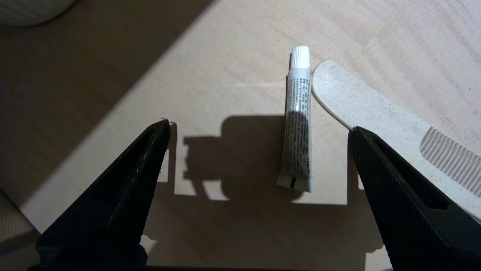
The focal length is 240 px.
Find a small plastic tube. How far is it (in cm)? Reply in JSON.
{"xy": [298, 124], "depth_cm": 11.9}
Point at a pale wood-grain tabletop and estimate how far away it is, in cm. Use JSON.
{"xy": [233, 56], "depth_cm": 12.9}
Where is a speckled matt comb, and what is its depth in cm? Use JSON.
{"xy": [379, 116], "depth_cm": 12.2}
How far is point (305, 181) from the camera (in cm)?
12.3
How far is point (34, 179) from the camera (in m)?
0.14
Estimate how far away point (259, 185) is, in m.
0.13
